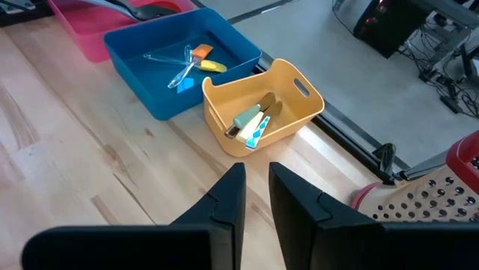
Knock the blue-and-white handle seen at (253, 139) into the grater seen at (435, 198): which way does the grater seen at (435, 198) go on camera, left or right?
=> Right.
For someone facing the lens head-on, which arm, right or left, would have to reach across their body to touch the grater seen at (435, 198)?
=> Right.
